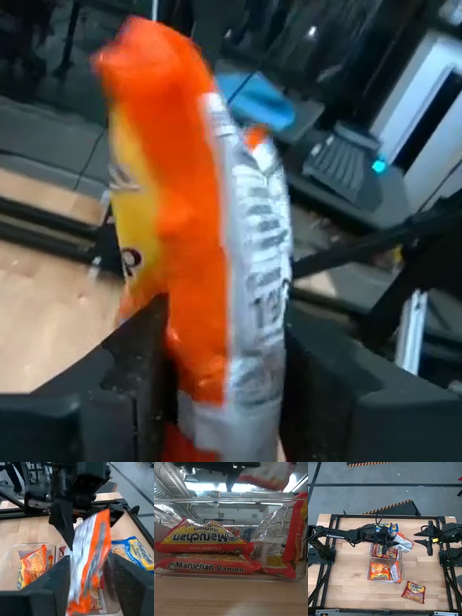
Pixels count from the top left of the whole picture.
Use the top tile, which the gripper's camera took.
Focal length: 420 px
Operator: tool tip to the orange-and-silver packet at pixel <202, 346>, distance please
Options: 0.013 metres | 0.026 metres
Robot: 0.026 metres
